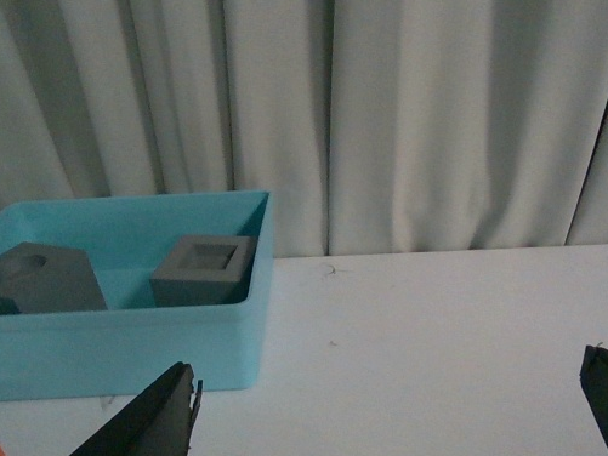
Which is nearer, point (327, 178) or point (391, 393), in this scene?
point (391, 393)

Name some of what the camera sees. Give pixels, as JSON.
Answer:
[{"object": "box", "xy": [100, 338]}]

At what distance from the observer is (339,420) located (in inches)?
15.75

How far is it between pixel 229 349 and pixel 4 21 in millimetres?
408

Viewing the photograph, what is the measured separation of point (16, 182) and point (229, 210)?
0.253m

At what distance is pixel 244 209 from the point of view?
1.933 ft

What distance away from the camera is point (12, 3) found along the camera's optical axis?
0.516m

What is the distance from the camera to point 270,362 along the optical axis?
0.467m

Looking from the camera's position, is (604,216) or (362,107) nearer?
(362,107)

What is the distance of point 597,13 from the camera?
48.5cm

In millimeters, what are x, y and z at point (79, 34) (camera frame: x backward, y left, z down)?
(-500, 222, -191)

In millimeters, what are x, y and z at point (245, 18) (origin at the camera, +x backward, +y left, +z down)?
(-488, 56, -204)

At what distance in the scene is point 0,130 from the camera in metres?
0.556

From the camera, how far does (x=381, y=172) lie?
572mm

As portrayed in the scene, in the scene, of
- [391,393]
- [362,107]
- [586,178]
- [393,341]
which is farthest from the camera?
[586,178]

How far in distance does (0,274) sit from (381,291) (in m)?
0.401

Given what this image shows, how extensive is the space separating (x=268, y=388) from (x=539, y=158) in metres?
0.412

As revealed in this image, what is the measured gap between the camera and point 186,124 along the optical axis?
0.549 meters
